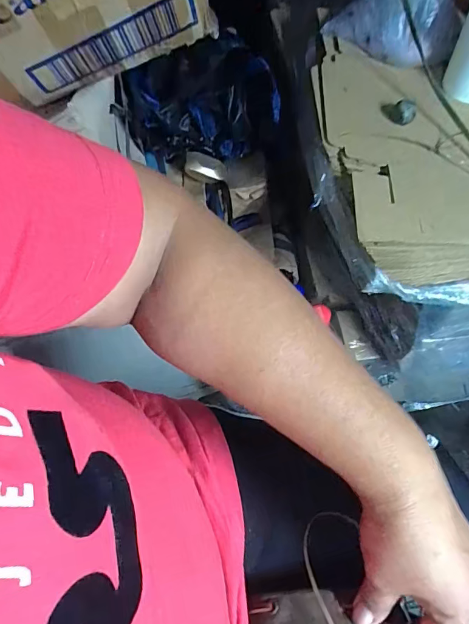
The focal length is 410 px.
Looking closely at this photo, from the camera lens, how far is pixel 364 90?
480 mm

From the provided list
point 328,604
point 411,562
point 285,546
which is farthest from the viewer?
point 285,546

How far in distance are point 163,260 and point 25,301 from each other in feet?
0.234

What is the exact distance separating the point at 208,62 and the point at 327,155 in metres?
0.157

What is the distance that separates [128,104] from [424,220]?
35.5 centimetres

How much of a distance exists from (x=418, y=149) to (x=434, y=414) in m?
0.527

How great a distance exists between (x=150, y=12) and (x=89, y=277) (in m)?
0.317

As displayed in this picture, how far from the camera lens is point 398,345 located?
1.841ft

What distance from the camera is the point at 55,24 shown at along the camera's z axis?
370 mm

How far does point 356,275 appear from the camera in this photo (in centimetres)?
42.4

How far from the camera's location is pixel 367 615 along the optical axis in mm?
247

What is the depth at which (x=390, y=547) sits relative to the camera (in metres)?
0.217

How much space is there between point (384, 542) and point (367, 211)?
30.4 cm

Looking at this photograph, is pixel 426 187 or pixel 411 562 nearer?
pixel 411 562

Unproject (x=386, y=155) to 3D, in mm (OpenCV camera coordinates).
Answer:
(159, -154, 444)

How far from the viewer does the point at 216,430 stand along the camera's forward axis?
340 millimetres

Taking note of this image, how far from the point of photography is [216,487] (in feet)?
0.967

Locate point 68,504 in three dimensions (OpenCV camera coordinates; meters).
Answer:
(-0.057, 0.069, 0.139)

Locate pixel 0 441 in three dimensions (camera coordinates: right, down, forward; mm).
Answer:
(-75, 44, 132)

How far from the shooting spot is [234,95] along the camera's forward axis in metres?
0.504

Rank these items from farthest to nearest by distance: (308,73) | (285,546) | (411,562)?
(308,73) → (285,546) → (411,562)

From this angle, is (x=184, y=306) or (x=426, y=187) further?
(x=426, y=187)

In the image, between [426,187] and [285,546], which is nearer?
[285,546]
